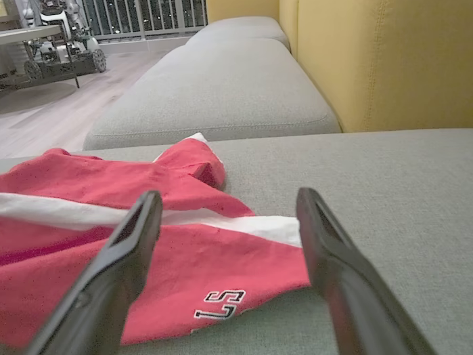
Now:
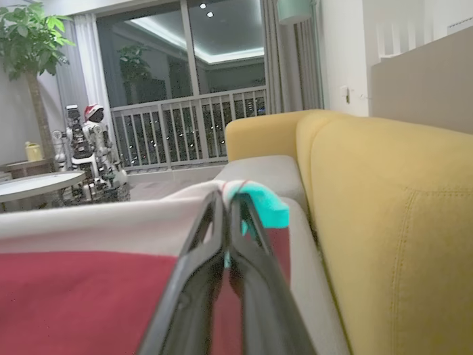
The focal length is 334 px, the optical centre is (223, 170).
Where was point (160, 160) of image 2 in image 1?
[133, 28]
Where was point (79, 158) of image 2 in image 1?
[48, 14]
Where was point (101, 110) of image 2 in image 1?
out of view
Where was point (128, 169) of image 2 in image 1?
[98, 38]
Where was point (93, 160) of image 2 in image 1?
[63, 17]
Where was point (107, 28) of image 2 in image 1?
out of view
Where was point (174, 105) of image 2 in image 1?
out of view
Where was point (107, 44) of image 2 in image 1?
out of view
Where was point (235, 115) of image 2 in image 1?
out of view
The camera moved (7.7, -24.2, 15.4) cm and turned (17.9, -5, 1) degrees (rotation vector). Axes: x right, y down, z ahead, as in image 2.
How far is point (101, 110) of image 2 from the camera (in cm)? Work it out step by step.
Match in image 1: out of view, so can't triangulate
Depth by eye ≈ 366.7 cm
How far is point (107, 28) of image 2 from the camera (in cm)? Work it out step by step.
Match in image 1: out of view, so can't triangulate
Depth by eye ≈ 426.3 cm
